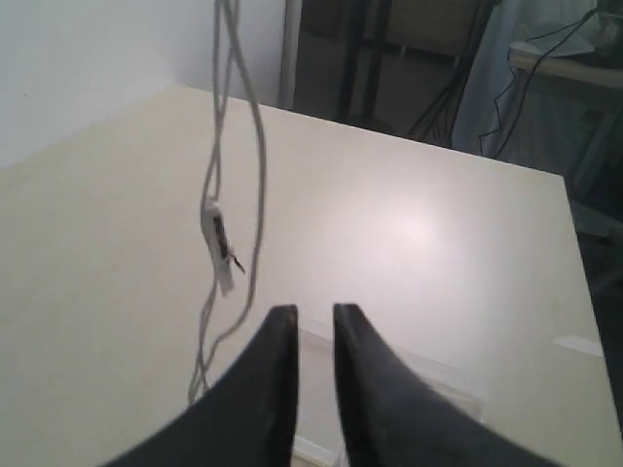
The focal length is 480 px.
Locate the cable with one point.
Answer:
(262,165)

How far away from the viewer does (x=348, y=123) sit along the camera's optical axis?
2595 millimetres

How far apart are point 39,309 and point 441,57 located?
3750 millimetres

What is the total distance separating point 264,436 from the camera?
6.5 centimetres

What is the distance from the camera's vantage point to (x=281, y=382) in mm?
83

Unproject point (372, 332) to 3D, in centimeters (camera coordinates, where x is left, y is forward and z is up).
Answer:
(-1.3, 9.9, -2.5)

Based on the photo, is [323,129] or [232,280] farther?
[323,129]

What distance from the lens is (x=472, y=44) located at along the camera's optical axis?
2135 mm

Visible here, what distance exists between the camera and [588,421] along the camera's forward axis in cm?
38.3

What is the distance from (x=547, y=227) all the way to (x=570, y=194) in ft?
3.783

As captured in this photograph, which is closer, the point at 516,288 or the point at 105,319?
the point at 105,319

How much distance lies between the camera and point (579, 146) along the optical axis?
1.710m

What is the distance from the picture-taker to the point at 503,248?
0.574 meters

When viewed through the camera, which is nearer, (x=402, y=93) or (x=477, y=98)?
(x=477, y=98)

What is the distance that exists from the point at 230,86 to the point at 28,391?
888 mm

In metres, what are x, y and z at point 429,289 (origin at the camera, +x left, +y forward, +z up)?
(-0.124, 0.495, -0.080)

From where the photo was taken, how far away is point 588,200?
155.8cm

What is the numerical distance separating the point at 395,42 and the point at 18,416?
3.719m
